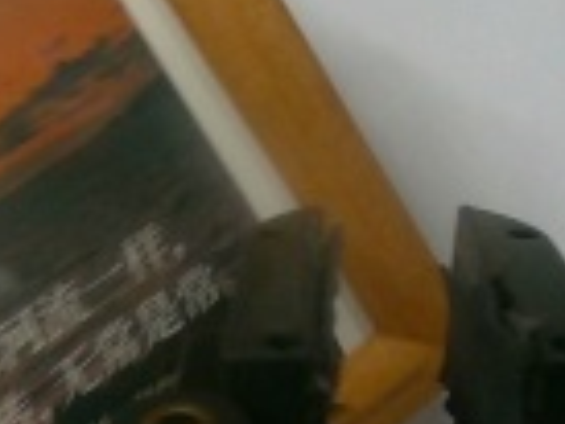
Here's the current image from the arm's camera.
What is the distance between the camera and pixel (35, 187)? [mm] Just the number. 133
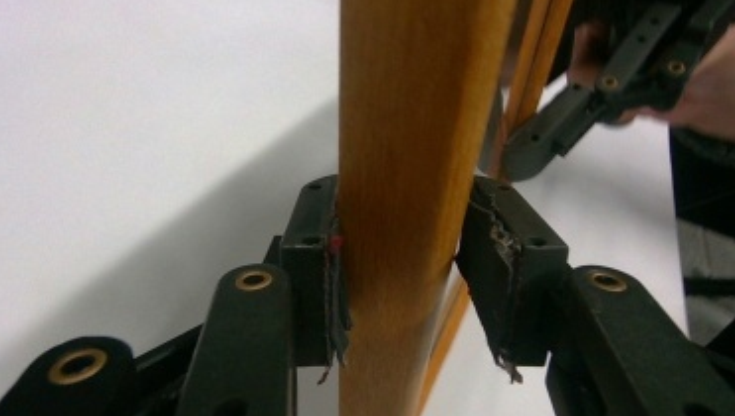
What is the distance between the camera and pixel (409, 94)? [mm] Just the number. 65
